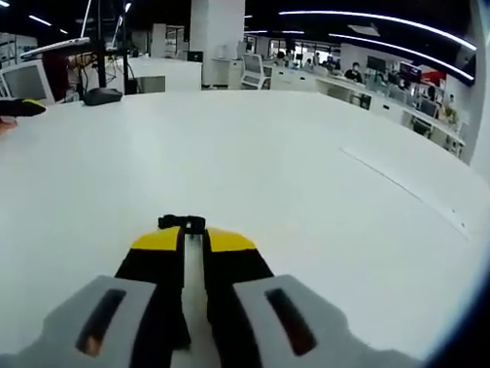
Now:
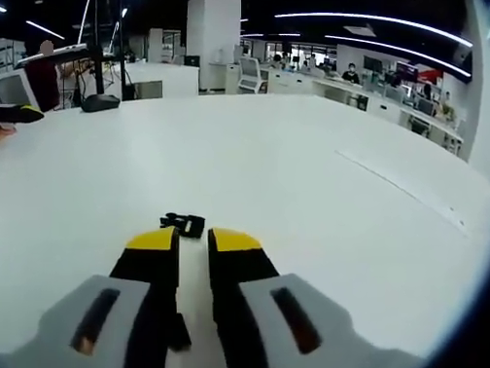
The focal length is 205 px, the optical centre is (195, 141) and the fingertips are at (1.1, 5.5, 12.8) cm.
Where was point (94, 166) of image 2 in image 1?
[99, 159]
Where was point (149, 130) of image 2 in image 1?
[154, 124]
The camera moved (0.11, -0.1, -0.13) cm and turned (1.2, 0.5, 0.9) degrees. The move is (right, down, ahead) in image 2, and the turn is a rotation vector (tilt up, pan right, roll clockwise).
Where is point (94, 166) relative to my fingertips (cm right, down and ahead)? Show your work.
Same point in image 1: (99, 159)
Lens distortion: too large to triangulate
Depth by eye ≈ 22.0 cm
Right of the camera ≈ -11.9 cm
Down from the camera ≈ 3.0 cm
Offset = (right, down, depth) − fingertips = (-11.9, 3.0, 22.0) − (1.1, 5.5, 12.8) = (-13.0, -2.5, 9.2) cm
Is that point where the fingertips would close? no
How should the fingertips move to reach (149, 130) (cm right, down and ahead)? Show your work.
Same point in image 1: (154, 124)
Lens distortion: small
Without the rotation = (154, 124) rotated by (-1.2, -0.5, -0.9) degrees = (152, 129)
Disparity in x = 152 − 149 = 3 px, too small to triangulate
Depth by eye ≈ 33.3 cm
Right of the camera ≈ -7.7 cm
Down from the camera ≈ -1.8 cm
Offset = (right, down, depth) − fingertips = (-7.7, -1.8, 33.3) − (1.1, 5.5, 12.8) = (-8.8, -7.3, 20.5) cm
Is that point where the fingertips would close? no
